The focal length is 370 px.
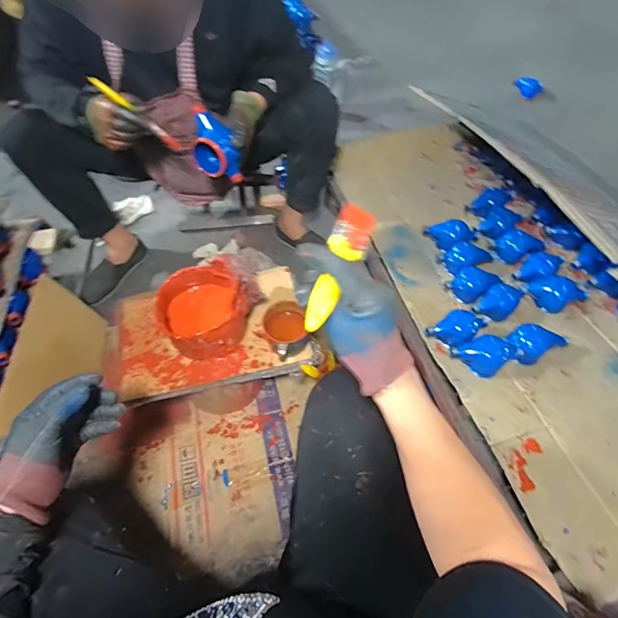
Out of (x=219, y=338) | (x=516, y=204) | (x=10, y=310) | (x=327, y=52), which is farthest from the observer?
(x=327, y=52)

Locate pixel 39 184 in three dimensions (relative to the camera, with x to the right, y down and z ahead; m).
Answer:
(-0.715, -0.332, 0.984)

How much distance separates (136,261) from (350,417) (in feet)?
3.251

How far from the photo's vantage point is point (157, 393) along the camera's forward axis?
0.732 metres

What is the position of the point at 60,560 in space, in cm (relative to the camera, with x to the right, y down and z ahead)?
(-26.4, 26.8, 39.5)

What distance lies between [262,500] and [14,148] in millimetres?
1007

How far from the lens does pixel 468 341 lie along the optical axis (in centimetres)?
89.7

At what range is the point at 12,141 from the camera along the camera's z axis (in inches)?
34.14

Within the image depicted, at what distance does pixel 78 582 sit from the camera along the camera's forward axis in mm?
394

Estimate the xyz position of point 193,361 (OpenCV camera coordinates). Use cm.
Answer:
(-23.7, 10.9, 76.1)

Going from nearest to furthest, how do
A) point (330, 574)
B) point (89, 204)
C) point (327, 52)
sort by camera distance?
1. point (330, 574)
2. point (89, 204)
3. point (327, 52)

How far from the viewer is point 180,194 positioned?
1.081 meters

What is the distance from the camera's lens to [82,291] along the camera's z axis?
1138 mm

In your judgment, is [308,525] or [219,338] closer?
[308,525]

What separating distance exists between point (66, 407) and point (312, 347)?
1.572 feet

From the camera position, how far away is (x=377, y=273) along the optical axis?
1027 mm

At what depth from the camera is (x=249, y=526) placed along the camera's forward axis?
80.2cm

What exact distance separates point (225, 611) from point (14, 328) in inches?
31.87

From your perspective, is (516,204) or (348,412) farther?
(516,204)

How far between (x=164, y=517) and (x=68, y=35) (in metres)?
1.084

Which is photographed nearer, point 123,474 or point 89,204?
point 123,474

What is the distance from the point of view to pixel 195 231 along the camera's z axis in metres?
1.361

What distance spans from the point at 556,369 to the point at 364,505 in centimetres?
69.3
